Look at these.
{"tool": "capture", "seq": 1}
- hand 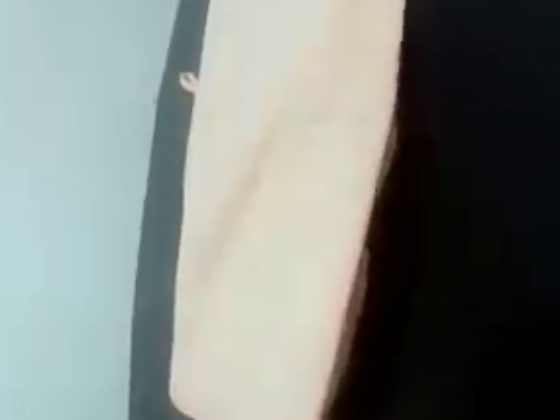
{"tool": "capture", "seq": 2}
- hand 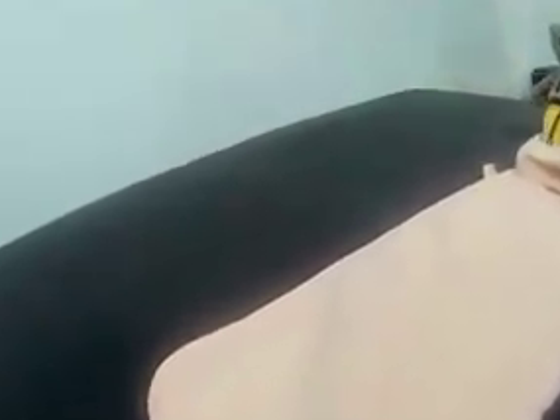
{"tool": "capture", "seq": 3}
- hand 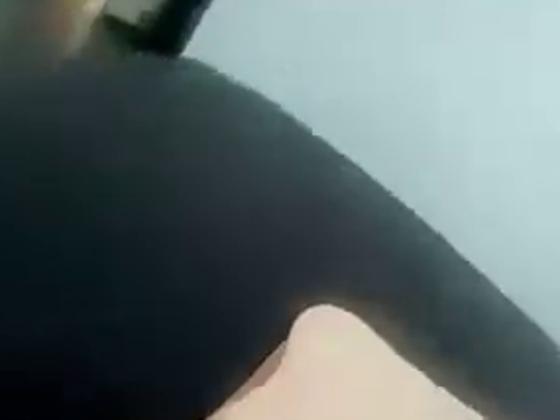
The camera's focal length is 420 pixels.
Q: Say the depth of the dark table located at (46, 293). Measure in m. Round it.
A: approx. 0.15 m
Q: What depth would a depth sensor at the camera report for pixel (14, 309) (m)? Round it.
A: approx. 0.13 m
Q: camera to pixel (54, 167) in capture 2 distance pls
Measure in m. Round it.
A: approx. 0.56 m
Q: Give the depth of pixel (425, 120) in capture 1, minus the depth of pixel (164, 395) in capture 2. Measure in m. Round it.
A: -0.04 m
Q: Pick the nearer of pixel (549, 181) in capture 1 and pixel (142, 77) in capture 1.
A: pixel (549, 181) in capture 1
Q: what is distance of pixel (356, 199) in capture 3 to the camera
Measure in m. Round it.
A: approx. 0.50 m
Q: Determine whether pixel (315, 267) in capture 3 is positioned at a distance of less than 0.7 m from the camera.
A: yes
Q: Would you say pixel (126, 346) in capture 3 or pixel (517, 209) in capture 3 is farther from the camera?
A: pixel (517, 209) in capture 3
